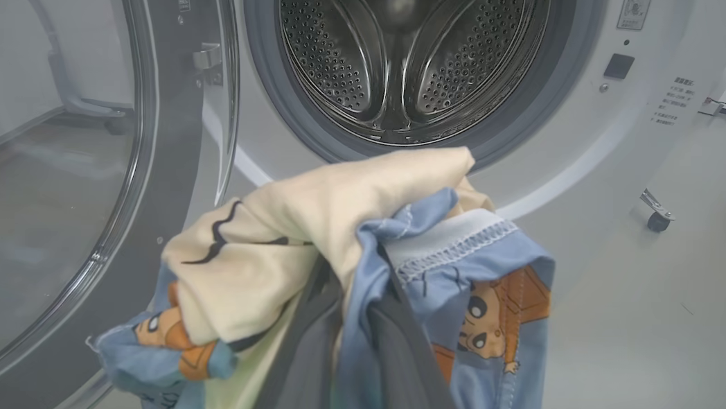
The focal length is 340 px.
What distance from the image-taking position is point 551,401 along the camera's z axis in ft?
1.759

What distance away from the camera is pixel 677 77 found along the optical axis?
30.9cm

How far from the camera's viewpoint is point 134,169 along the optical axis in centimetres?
22.3

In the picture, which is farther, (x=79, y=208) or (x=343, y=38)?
(x=343, y=38)

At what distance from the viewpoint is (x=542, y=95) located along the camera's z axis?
340 mm

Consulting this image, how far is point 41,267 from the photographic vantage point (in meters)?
0.164

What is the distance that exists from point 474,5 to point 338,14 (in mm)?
220

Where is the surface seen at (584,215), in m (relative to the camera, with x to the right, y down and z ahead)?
(0.257, 0.013, 0.409)

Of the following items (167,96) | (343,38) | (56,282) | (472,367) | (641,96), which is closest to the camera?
(472,367)

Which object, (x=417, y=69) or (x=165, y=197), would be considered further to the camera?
(x=417, y=69)

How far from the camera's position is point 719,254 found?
941mm

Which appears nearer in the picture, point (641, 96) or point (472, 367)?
point (472, 367)

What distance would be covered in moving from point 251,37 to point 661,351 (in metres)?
0.859

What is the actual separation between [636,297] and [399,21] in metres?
0.760

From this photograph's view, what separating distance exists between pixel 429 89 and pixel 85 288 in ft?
1.897

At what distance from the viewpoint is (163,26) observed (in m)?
0.220

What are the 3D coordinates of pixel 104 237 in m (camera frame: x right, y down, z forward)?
(-0.165, 0.021, 0.205)

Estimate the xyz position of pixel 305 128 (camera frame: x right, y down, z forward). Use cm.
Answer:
(-6.4, -8.3, 36.7)

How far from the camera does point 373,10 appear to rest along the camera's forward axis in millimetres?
554

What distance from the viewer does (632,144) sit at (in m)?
0.351

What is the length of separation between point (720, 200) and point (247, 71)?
164.1 cm

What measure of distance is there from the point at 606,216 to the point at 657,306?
1.712ft

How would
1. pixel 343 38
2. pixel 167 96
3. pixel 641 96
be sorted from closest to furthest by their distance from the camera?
pixel 167 96 < pixel 641 96 < pixel 343 38
